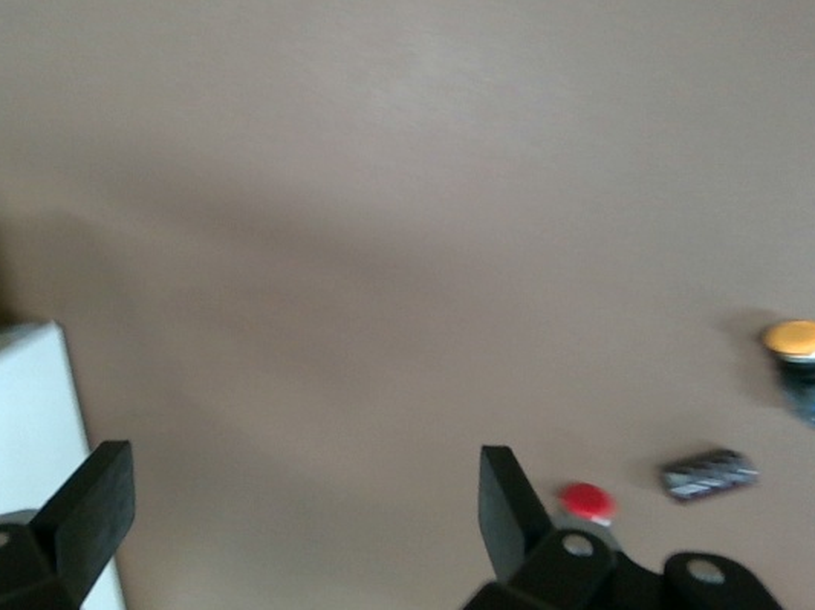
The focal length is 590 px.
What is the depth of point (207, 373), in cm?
49.8
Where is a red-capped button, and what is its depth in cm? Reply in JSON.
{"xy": [587, 499], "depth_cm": 48.7}
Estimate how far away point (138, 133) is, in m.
0.462
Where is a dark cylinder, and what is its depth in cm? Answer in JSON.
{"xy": [707, 474], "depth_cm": 47.5}
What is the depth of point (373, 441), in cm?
50.5
